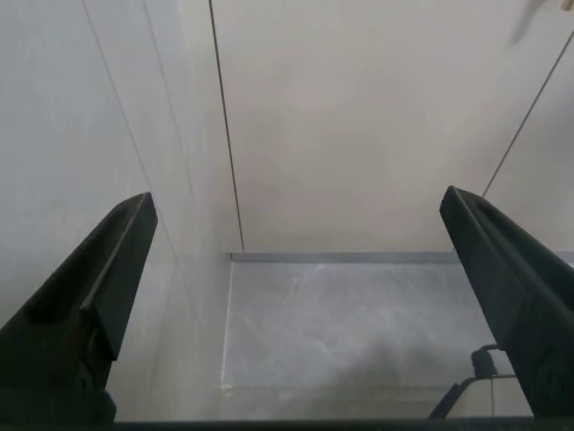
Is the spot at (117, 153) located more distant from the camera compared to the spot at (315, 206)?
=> No
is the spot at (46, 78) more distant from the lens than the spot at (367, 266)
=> No
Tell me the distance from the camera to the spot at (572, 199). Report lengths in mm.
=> About 646 mm
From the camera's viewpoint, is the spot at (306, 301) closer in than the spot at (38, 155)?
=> No
